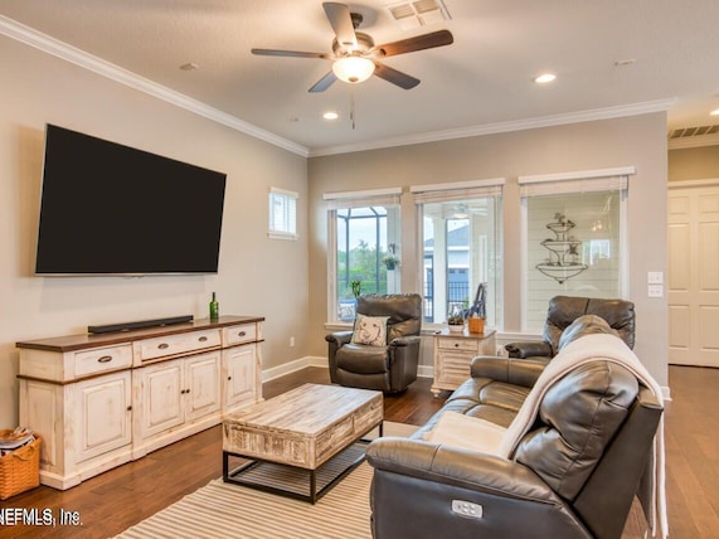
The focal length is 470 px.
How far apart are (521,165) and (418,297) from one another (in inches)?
73.4

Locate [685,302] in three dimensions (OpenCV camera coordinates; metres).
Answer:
(4.35, 0.45, 6.45)

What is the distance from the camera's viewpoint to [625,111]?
4.84 meters

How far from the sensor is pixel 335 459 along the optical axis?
3215 mm

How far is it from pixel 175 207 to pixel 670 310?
639 cm

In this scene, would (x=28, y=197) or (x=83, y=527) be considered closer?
(x=83, y=527)

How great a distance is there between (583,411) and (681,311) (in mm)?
6121

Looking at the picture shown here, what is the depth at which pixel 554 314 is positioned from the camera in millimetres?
4630

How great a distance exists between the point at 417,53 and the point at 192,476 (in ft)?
11.0

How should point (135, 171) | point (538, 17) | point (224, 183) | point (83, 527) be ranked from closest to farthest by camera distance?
point (83, 527) → point (538, 17) → point (135, 171) → point (224, 183)

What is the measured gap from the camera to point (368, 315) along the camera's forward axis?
5485 mm

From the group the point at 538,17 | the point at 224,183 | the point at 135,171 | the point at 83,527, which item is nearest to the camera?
the point at 83,527

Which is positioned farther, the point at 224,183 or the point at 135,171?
the point at 224,183

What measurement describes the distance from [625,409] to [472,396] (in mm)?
1615

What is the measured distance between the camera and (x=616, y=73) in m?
4.00

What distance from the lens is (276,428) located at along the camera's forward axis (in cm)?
265

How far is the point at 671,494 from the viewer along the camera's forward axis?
280 cm

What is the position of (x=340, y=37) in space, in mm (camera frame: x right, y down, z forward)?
(-113, -1367, 2785)

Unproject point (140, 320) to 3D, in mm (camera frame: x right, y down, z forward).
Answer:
(-1840, 428, 3922)

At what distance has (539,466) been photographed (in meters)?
1.61

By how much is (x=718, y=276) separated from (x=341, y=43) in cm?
604

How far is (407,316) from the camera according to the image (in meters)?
5.37

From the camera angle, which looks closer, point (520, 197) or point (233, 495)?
point (233, 495)
